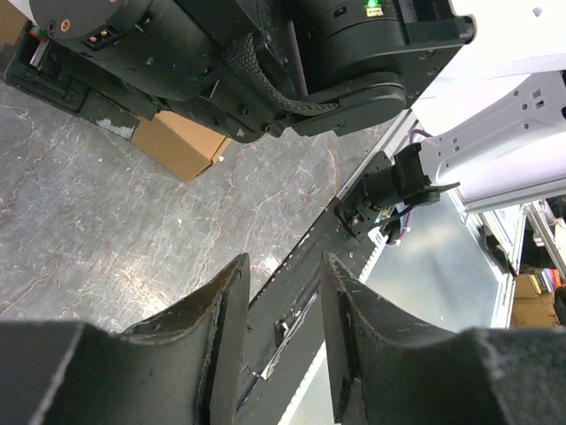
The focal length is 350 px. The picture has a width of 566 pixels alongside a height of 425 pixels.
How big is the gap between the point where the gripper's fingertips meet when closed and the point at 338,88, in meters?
0.080

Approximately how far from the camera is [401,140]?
72.8cm

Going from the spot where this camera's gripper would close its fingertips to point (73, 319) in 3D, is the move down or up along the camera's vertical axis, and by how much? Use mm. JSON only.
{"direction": "down", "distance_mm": 71}

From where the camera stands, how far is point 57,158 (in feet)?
1.020

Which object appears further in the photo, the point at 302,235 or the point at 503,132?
the point at 302,235

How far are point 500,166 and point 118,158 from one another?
0.776 metres

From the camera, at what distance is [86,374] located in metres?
0.037

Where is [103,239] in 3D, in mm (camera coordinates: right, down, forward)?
(-172, 24, 320)

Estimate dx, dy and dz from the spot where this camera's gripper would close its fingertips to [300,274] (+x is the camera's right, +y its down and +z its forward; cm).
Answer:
(1.8, 6.1, 31.4)

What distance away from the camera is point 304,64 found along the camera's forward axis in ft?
0.543

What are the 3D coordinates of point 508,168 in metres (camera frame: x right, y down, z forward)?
(0.491, -0.099, 0.766)

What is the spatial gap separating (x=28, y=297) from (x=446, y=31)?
33.7 cm

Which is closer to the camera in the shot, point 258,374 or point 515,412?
point 515,412

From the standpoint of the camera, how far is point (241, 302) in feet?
0.402

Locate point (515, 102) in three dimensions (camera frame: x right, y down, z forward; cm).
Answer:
(22.5, -11.0, 34.1)

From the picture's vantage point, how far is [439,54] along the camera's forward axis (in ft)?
0.495

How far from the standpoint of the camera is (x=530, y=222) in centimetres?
124.2

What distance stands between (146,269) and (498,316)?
0.837m

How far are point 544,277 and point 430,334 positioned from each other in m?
2.926

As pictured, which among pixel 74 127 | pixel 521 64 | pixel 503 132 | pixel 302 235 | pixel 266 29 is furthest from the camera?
pixel 302 235

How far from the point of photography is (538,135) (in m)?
0.329

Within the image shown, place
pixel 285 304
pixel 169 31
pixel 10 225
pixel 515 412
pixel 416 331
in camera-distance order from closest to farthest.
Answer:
pixel 515 412, pixel 416 331, pixel 169 31, pixel 10 225, pixel 285 304

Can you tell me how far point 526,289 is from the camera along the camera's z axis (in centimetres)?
238.3

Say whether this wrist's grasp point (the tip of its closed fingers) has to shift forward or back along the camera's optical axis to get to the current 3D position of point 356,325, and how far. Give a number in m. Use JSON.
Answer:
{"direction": "back", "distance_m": 0.072}

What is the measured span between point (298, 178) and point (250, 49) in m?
0.365

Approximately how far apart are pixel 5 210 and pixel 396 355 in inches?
13.31

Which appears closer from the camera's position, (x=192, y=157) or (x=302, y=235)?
(x=192, y=157)
